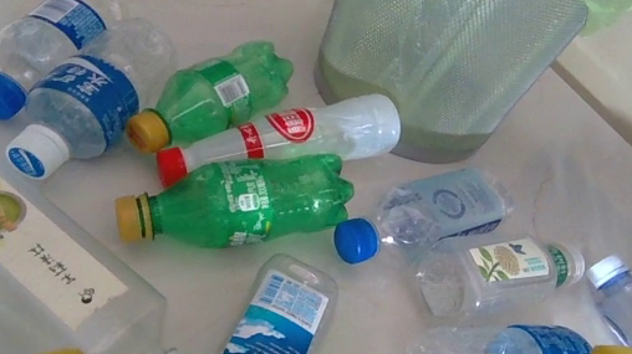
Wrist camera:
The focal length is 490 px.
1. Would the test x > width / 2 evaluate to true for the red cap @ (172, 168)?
no
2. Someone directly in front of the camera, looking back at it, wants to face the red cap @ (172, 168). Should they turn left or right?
right
